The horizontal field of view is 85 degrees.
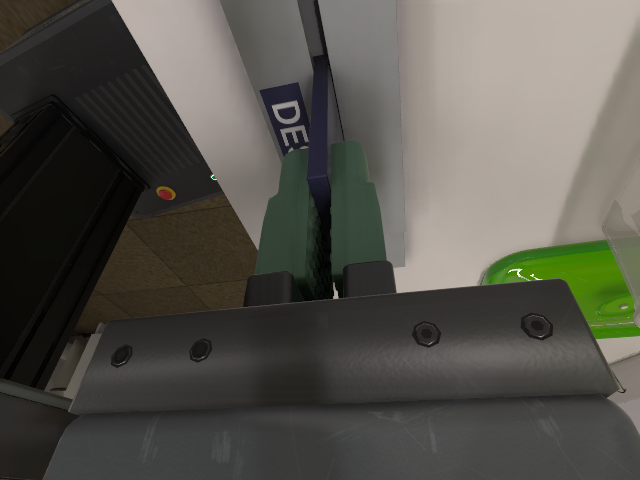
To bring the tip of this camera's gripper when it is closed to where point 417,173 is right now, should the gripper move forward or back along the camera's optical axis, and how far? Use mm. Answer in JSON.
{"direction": "forward", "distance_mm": 80}

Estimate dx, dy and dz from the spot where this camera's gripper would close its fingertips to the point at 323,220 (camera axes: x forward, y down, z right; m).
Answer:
(-0.018, 0.014, -0.003)

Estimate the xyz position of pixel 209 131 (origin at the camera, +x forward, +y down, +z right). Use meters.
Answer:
(0.190, -0.059, -0.060)

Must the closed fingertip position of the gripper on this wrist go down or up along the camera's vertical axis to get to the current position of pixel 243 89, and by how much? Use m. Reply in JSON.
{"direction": "up", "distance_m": 0.054}

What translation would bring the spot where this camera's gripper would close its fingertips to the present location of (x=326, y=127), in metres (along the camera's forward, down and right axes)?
(-0.018, -0.016, -0.002)

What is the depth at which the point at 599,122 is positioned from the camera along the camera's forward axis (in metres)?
0.18

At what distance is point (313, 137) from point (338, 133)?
4.2cm

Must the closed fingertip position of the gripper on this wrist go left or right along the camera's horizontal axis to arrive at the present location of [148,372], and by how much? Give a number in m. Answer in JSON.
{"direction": "left", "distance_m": 0.038}

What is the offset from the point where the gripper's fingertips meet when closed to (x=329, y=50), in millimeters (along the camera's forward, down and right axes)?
(3, -53, -1)

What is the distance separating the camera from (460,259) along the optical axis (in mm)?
277

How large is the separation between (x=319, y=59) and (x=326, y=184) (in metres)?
0.07

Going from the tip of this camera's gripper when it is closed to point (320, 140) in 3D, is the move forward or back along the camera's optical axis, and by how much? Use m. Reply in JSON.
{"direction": "back", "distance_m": 0.022}

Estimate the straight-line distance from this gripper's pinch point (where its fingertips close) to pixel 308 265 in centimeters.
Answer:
4.9

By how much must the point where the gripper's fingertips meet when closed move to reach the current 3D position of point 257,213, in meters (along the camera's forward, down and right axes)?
(0.110, 0.002, -0.048)

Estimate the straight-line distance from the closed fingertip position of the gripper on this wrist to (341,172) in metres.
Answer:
0.03

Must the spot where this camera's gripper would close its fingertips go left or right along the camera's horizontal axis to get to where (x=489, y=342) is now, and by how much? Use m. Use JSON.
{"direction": "right", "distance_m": 0.024}

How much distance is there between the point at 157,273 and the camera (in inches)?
66.15

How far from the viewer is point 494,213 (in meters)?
0.24

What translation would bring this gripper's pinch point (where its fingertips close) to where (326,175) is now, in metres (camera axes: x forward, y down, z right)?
(-0.032, 0.002, -0.003)
